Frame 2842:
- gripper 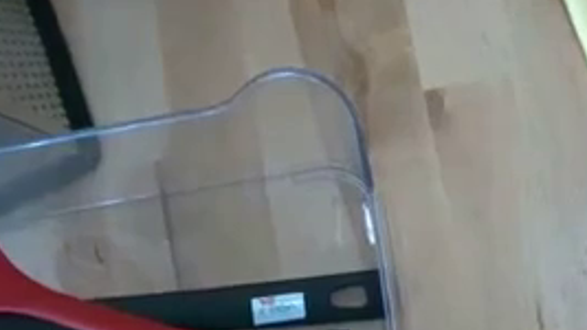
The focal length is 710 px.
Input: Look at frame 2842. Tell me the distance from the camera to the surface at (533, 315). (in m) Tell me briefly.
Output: From the lens, the surface at (533, 315) is about 0.320m away.
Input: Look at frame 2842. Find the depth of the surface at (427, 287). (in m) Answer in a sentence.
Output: The estimated depth of the surface at (427, 287) from the camera is 0.337m.
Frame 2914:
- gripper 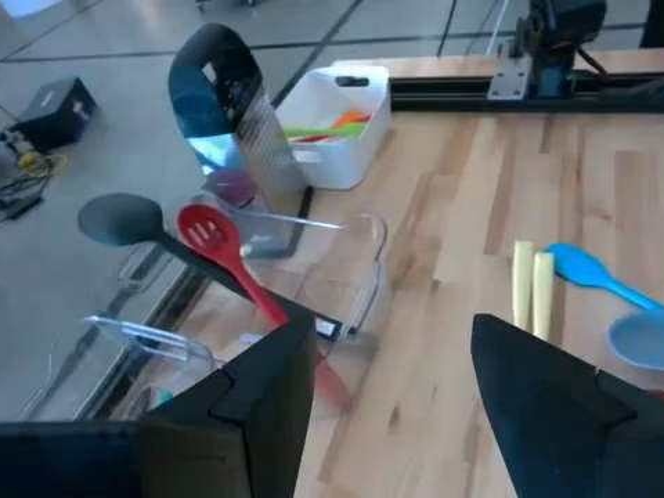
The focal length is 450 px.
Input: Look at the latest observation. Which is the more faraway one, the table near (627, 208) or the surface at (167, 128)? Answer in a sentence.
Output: Between the table near (627, 208) and the surface at (167, 128), the one lying at greater depth is the surface at (167, 128).
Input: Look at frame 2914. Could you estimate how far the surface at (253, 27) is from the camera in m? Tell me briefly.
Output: The surface at (253, 27) appears at a camera distance of 3.523m.
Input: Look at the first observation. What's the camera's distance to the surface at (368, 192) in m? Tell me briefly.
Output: The depth of the surface at (368, 192) is 0.356m.
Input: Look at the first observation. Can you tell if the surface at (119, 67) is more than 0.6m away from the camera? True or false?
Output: False.
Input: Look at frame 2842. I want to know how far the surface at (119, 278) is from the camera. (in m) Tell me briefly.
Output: The surface at (119, 278) sits 0.382m from the camera.
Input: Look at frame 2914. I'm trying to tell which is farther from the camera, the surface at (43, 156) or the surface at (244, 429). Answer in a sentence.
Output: Between the surface at (43, 156) and the surface at (244, 429), the one lying at greater depth is the surface at (43, 156).
